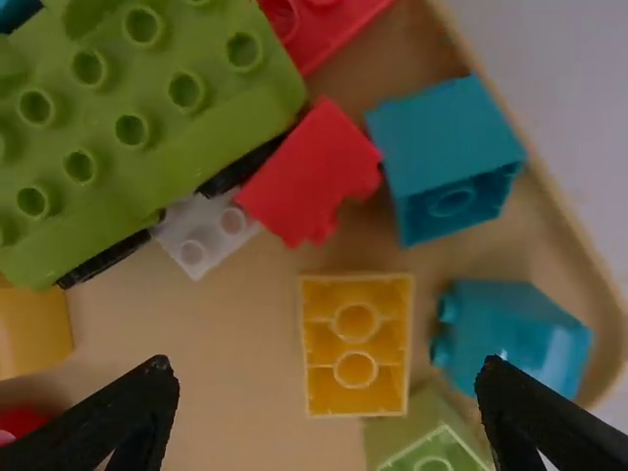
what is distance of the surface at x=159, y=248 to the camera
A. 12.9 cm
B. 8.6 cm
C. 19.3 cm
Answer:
A.
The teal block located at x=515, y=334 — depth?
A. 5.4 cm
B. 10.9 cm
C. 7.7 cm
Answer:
B.
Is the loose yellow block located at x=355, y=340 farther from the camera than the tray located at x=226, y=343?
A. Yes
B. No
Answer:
B.
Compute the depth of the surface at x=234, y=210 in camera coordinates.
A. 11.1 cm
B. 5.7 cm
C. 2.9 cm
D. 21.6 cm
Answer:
A.
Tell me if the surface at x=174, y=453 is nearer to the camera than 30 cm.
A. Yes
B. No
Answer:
A.
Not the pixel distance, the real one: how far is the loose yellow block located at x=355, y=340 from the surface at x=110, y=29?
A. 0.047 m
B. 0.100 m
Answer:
B.
